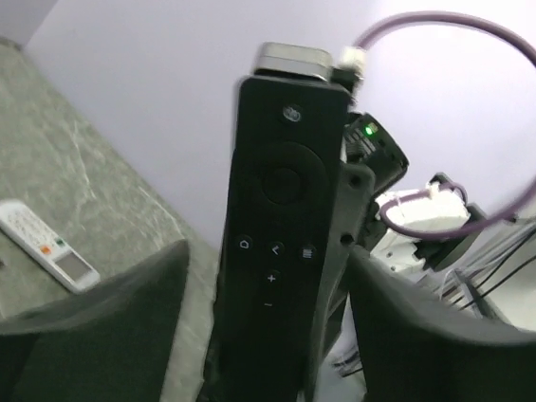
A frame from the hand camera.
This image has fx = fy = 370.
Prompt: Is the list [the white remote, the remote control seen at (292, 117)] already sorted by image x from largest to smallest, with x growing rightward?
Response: no

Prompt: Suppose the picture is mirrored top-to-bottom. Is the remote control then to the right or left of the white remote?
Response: right

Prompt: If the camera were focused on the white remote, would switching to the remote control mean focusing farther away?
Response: no

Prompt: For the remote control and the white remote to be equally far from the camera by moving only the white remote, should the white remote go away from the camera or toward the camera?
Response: toward the camera

